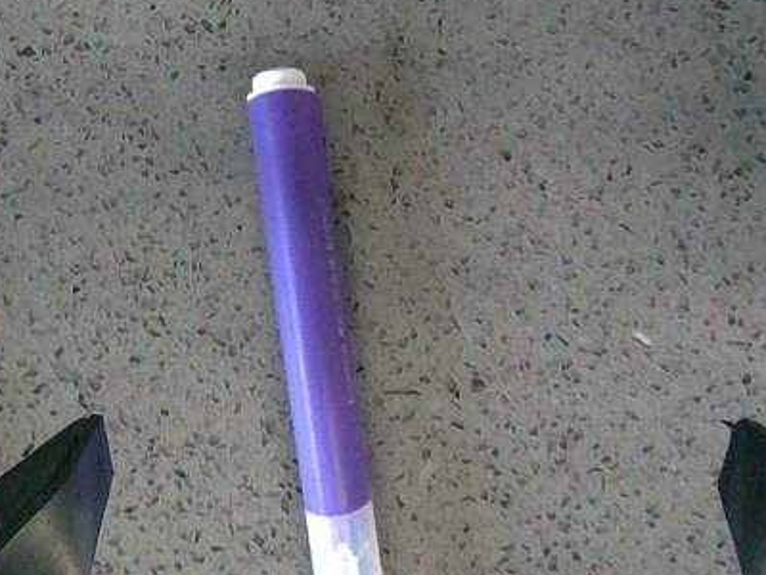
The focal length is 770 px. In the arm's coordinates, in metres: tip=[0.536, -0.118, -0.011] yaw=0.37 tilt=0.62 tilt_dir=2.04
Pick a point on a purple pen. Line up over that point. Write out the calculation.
Purple pen: pixel (284, 104)
Going straight down, the gripper lands at: (398, 414)
Offset right in the picture: about -0.026 m
Offset up in the picture: about 0.067 m
Picture right, in the arm's axes = (cos(yaw), sin(yaw)) = (cos(0.37), sin(0.37)) = (0.932, 0.362)
Picture up, in the arm's axes = (-sin(yaw), cos(yaw)) = (-0.362, 0.932)
Move = offset right * picture right + offset up * picture up = -0.026 * (0.932, 0.362) + 0.067 * (-0.362, 0.932) = (-0.048, 0.053) m
Goal = tip + move = (0.536, -0.118) + (-0.048, 0.053) = (0.488, -0.065) m
Distance to move = sqrt((-0.048)^2 + 0.053^2) = 0.072 m
Lined up already (within 0.02 m)? 0.072 >= 0.02, so no
